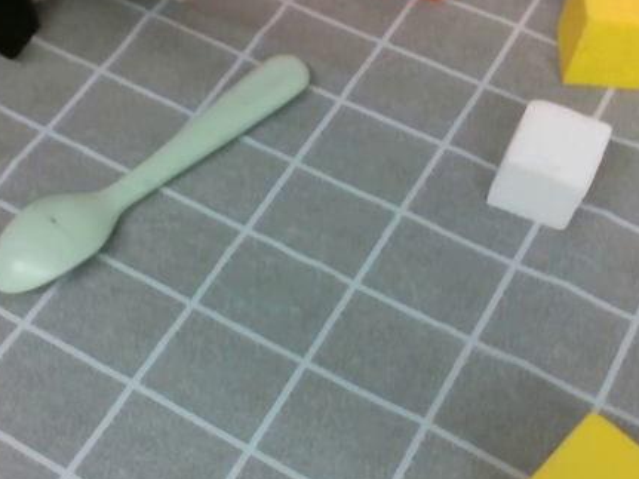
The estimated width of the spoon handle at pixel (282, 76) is 1.5cm.
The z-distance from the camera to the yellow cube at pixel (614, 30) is 35.8cm.
